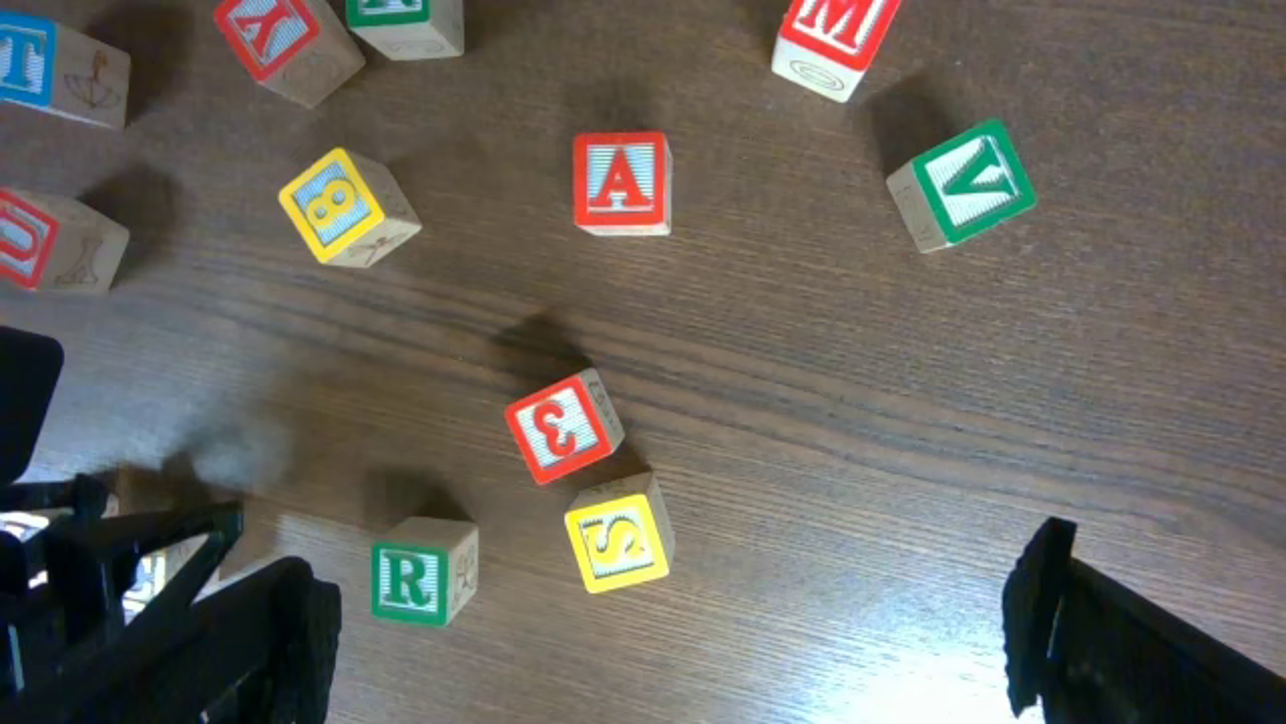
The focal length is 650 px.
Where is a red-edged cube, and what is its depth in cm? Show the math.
Position in the image: (565, 423)
Edges: (548, 389), (584, 466)
Span in the image = √((584 − 548)² + (466 − 389)²) = 85 px
True span ≈ 2.9 cm
Depth = focal length × true span / span in the image = 650 × 2.9 / 85 = 22.2 cm
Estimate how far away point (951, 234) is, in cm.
20.4
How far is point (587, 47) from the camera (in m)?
0.242
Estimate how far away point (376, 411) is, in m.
0.266
